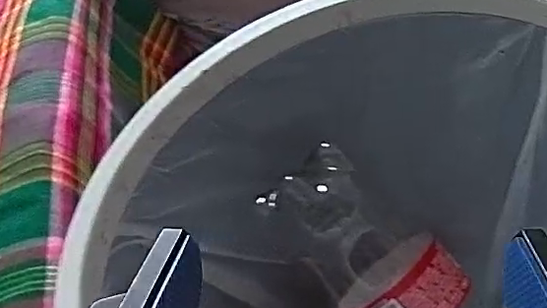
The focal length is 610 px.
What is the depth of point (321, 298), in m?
0.274
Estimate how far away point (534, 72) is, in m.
0.251
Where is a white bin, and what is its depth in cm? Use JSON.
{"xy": [125, 149], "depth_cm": 24.3}
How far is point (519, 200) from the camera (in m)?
0.277
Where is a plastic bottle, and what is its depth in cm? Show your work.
Location: (400, 296)
Edges: (332, 303), (415, 228)
Span in the image = sqrt((415 - 332)**2 + (303 - 228)**2) = 112 px
Real span ~ 5.1 cm
Distance = focal length * real span / span in the image = 610 * 5.1 / 112 = 27.8 cm
